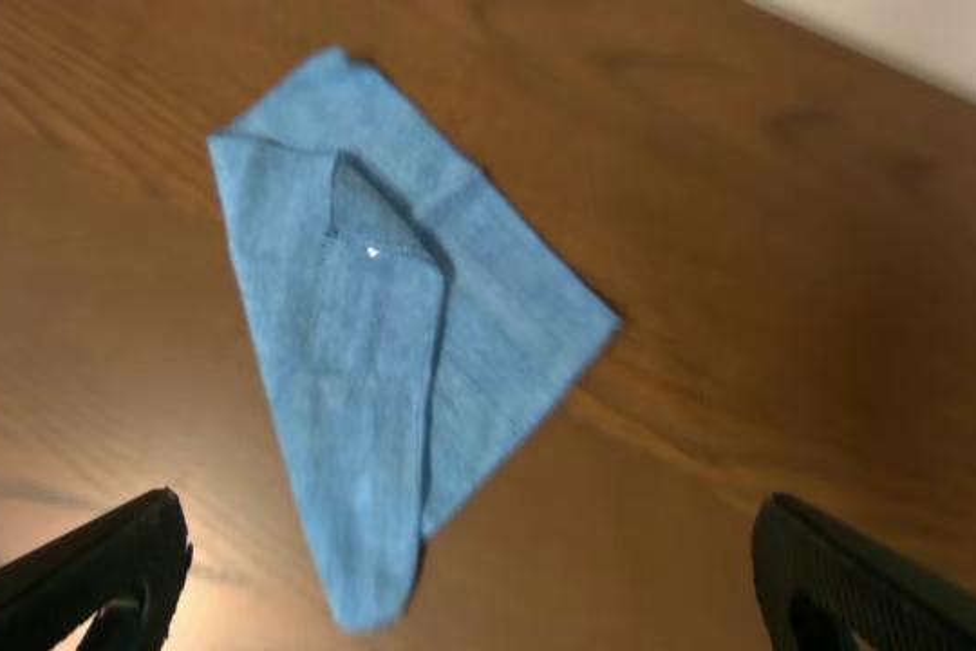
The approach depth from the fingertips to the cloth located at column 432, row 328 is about 27.4 cm.
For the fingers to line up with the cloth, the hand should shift 2.0 cm to the left.
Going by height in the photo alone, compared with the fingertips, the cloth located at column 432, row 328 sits higher.
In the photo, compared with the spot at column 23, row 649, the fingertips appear higher.
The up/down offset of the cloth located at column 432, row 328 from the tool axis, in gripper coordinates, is 9.0 cm down.
